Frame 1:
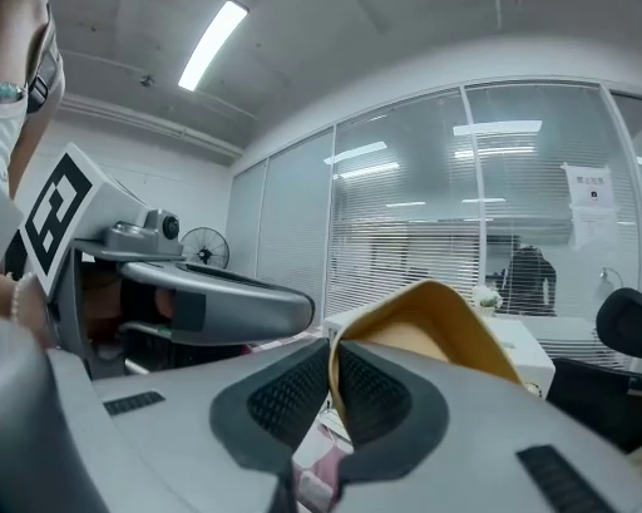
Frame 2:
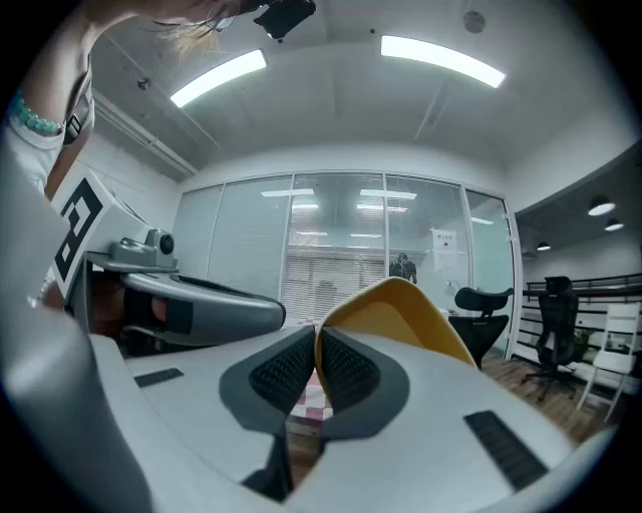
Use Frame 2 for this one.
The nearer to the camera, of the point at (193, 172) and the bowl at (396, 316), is the bowl at (396, 316).
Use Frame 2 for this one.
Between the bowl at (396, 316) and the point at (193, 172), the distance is 3.34 m.
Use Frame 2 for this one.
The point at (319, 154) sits 1.72 m from the camera.
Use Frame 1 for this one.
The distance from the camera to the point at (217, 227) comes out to 2.88 m.
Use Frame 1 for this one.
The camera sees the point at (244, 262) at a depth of 2.47 m.
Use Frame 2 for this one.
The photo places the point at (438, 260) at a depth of 1.36 m.
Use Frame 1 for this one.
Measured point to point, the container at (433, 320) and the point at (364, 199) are 1.28 m apart.
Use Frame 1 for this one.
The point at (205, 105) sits 2.14 m from the camera.
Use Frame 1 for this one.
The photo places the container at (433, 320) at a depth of 0.14 m.
